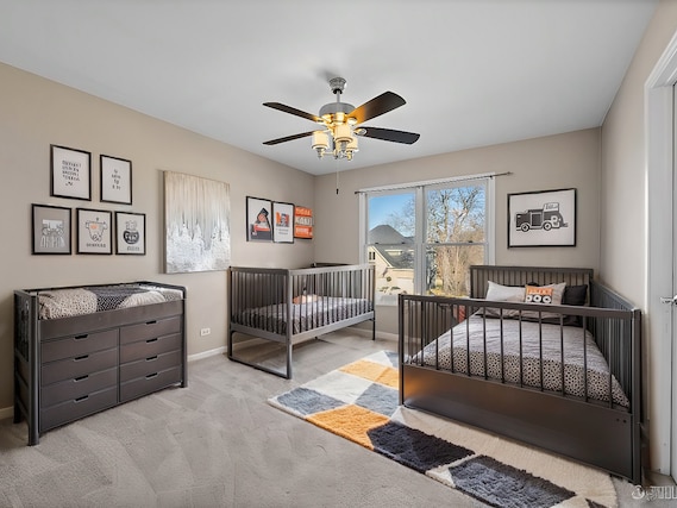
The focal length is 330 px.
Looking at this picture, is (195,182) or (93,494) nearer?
(93,494)

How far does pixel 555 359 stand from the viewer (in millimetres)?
1998

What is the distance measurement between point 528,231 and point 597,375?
6.82 feet

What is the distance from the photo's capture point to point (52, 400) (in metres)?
2.11

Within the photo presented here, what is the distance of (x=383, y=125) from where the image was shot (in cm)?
321

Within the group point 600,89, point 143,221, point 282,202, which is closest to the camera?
point 600,89

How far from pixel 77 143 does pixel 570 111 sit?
4.16 meters

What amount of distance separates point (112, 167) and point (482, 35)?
299cm

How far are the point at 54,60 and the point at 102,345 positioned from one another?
198cm

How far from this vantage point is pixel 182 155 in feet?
11.1

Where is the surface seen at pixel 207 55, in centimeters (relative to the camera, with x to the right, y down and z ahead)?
(-85, -128, 212)

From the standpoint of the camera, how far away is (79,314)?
7.31 feet

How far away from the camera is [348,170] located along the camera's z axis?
4.86m

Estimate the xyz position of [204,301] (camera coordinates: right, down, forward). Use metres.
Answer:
(-1.47, 0.52, 3.60)

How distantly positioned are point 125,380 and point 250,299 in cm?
159

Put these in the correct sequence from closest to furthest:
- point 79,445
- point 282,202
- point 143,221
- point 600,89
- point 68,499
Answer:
point 68,499
point 79,445
point 600,89
point 143,221
point 282,202

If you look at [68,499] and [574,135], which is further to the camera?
[574,135]

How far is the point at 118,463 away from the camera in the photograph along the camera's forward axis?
1.82 metres

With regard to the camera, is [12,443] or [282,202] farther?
[282,202]

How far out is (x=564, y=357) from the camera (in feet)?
6.78

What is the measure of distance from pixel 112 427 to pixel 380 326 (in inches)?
126

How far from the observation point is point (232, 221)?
3.90m

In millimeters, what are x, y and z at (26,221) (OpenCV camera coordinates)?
(-2268, -234, 2379)
